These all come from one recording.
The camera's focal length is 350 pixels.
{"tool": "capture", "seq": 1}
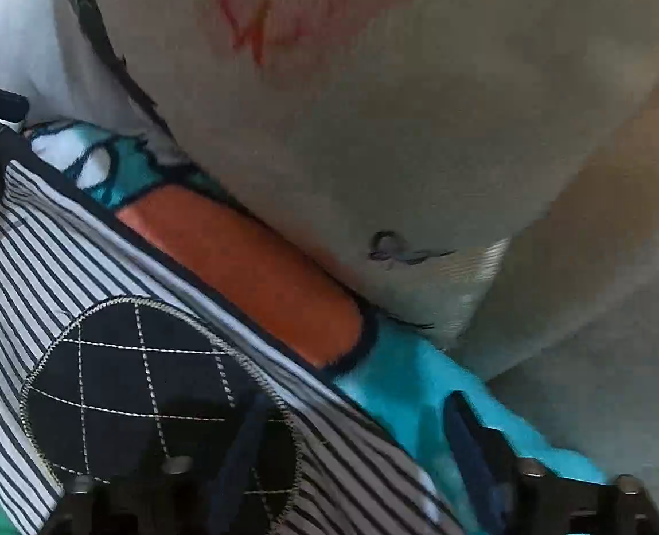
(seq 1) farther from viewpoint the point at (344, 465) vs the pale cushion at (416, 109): the point at (344, 465)
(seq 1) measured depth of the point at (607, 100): 4 cm
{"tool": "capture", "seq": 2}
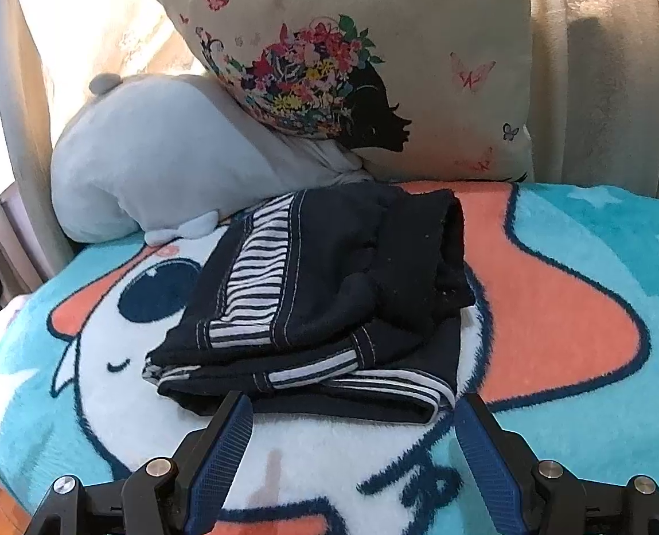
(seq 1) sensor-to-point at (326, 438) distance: 11 cm
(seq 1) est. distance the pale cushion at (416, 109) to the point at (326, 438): 10 cm
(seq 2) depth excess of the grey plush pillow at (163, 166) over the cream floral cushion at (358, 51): 9 cm
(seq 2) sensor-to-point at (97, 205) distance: 38 cm
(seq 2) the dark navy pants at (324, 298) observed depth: 17 cm
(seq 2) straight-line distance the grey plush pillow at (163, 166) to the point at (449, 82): 29 cm
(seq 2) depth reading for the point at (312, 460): 14 cm
